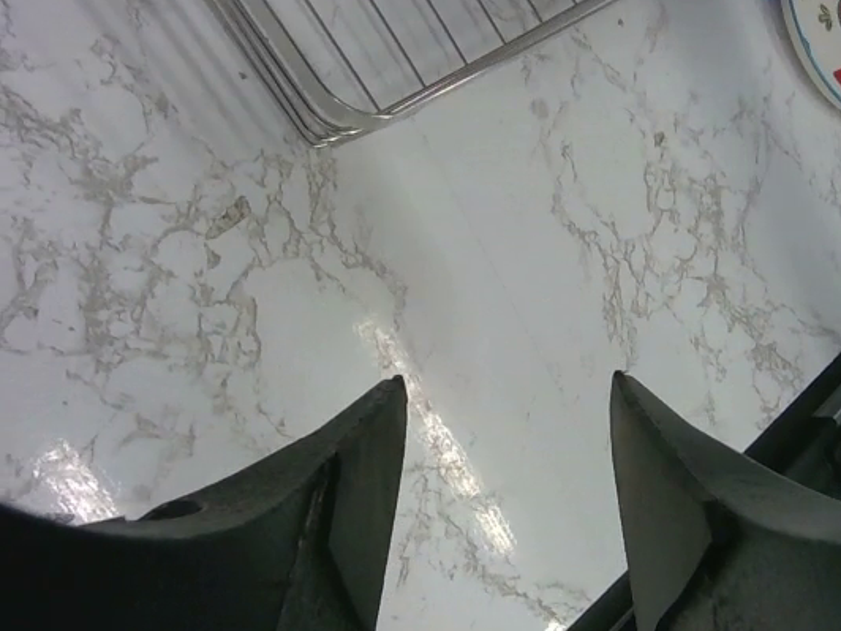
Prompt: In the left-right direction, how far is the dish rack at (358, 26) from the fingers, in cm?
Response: Left: 8.1 centimeters.

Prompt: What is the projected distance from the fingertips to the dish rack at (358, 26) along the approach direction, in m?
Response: 0.250 meters.

